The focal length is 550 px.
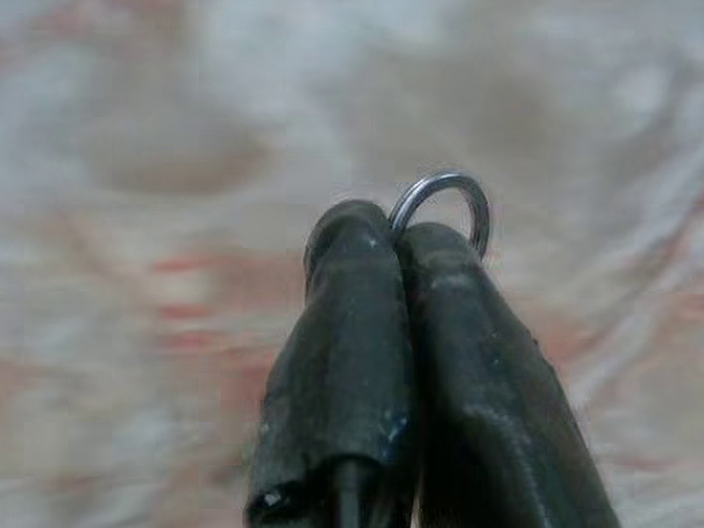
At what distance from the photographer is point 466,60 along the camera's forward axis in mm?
216

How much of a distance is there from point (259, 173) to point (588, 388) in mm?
255

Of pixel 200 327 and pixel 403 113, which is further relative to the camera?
pixel 200 327

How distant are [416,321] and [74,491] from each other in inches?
12.00

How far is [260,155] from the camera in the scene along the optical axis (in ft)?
0.72

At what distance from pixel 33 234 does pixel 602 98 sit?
0.800 feet

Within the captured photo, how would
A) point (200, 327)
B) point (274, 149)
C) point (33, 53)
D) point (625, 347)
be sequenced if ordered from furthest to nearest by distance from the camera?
point (625, 347) → point (200, 327) → point (274, 149) → point (33, 53)

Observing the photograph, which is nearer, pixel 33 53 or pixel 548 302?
pixel 33 53

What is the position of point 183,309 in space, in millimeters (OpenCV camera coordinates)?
(-76, 21, 251)

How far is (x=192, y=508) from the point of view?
32.8cm

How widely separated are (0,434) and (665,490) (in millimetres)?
476

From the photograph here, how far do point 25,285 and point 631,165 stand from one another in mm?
276

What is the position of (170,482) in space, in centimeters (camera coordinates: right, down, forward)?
(-10.1, 12.3, 31.2)

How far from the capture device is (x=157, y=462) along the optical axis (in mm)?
301

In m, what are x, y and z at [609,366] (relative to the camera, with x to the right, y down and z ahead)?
(0.163, 0.065, 0.339)

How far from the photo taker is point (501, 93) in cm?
22.6

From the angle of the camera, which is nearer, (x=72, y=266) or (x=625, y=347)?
(x=72, y=266)

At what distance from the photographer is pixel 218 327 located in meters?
0.26

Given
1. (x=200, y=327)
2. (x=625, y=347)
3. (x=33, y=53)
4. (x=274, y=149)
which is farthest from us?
(x=625, y=347)

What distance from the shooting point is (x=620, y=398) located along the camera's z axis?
35.9 centimetres

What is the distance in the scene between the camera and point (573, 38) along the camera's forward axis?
0.22 m

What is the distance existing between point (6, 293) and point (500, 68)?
0.730ft

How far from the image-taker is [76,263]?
229 millimetres
